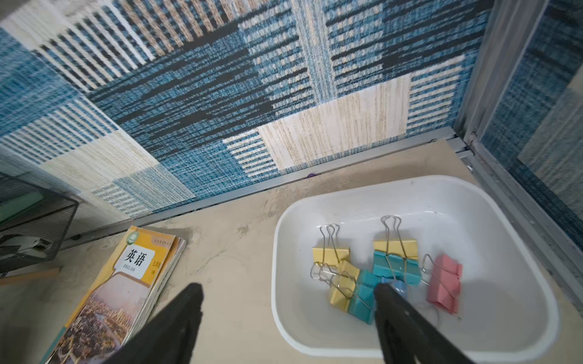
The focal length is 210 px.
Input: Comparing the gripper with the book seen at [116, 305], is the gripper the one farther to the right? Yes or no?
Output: yes
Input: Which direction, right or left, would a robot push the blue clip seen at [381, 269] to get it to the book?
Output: left
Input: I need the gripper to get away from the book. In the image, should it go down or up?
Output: up
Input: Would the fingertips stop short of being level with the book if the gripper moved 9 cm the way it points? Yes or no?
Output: yes
